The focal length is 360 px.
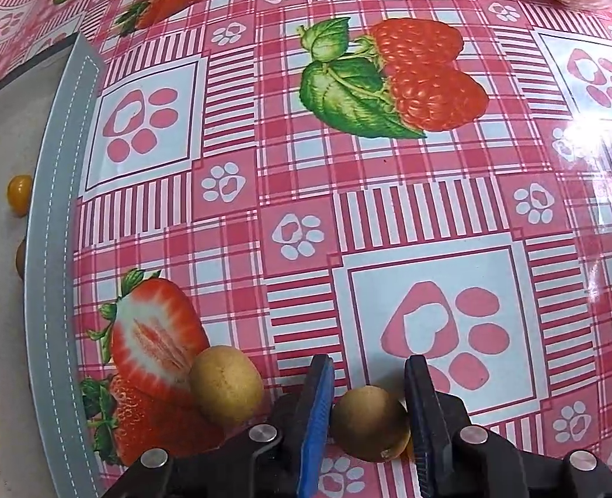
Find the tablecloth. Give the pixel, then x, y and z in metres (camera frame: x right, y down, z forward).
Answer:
[273, 120], at (-0.016, -0.056, 0.151)

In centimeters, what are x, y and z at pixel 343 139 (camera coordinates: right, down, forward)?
(1.4, -4.5, 14.4)

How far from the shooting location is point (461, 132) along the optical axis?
0.453 feet

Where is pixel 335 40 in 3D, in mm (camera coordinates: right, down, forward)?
(10, -104, 158)

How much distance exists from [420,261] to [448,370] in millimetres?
42

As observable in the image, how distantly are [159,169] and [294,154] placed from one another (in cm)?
6.4

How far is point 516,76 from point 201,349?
7.44 inches

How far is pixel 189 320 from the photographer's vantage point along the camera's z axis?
136mm

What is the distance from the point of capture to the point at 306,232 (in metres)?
0.14

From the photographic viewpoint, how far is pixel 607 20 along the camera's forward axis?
0.14 meters

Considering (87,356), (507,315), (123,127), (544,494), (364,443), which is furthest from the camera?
(123,127)

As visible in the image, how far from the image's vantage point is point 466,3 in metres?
0.16

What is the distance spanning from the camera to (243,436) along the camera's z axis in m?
0.07

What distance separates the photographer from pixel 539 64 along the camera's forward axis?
0.14 meters

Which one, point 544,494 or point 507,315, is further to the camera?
point 507,315

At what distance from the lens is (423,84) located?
0.15 meters

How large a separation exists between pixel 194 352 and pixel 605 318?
0.559ft

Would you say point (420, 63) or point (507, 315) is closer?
point (507, 315)
